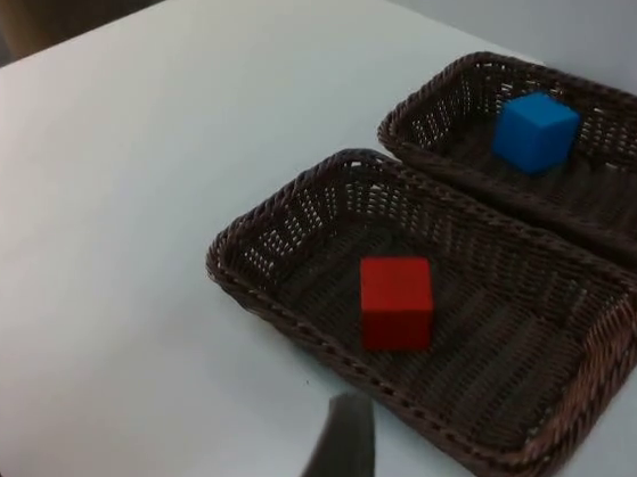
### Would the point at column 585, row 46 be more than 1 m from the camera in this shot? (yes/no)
no

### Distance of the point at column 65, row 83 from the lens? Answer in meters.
I'd estimate 0.834 m.

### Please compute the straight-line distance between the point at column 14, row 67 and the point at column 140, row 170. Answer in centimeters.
Somewhere around 28.7 cm.

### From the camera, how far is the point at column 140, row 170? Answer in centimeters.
That's 70.5 cm.

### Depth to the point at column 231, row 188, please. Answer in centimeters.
The depth is 67.7 cm.

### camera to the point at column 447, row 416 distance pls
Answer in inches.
Depth: 18.4 in.

